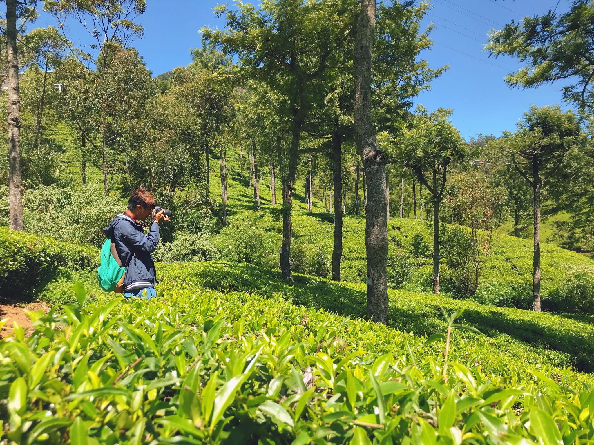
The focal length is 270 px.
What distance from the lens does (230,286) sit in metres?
5.71

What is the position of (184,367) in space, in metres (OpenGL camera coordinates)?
(-0.44, -0.57, -1.07)

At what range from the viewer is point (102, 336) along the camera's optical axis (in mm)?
1288

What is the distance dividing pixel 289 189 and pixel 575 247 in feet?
122

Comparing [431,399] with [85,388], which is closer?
[85,388]

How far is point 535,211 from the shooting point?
12484 mm

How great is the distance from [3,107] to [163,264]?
21.7 metres

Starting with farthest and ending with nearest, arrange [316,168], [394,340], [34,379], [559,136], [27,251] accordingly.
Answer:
[316,168], [559,136], [27,251], [394,340], [34,379]

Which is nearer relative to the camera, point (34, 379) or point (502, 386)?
point (34, 379)

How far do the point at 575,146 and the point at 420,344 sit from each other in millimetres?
13127

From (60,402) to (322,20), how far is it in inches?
343

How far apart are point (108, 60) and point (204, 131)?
8.86 meters

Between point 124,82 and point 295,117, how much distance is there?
19405 millimetres

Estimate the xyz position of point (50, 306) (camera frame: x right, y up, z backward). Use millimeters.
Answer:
(-5908, -2009, -6555)

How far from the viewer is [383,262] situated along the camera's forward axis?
4.59 metres

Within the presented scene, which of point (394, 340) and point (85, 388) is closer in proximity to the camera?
point (85, 388)

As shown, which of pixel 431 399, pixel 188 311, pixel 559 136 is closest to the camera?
pixel 431 399

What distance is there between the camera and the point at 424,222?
23.3m

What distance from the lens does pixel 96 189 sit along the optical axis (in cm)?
1389

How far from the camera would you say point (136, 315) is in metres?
1.99

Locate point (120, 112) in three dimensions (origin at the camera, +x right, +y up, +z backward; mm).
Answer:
(-13465, 8406, -20797)

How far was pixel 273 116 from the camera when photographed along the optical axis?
1098 centimetres

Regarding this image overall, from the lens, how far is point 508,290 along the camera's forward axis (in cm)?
1475
